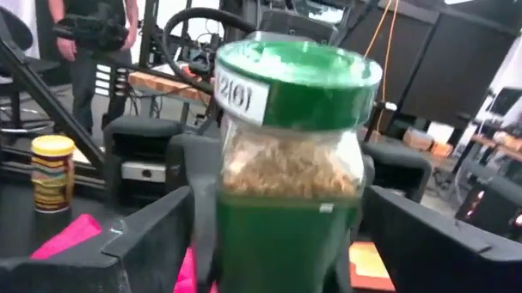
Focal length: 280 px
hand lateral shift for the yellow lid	31.1 cm left
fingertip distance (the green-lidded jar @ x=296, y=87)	5.4 cm
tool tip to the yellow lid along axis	27.7 cm
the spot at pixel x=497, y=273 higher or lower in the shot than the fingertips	lower
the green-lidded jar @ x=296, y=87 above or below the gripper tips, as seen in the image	above
